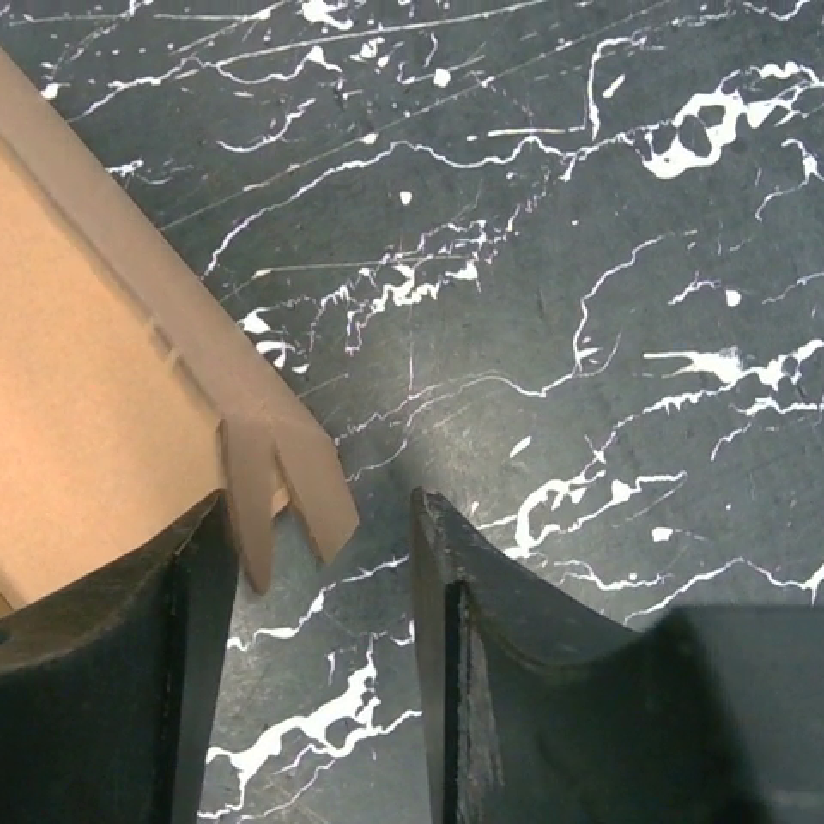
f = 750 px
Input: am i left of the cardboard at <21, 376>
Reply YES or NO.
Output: NO
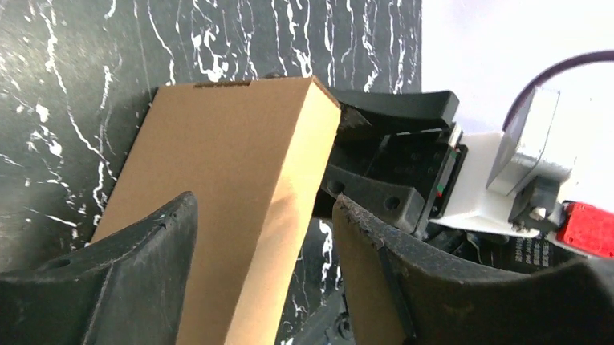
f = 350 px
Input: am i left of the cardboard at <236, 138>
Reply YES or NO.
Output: NO
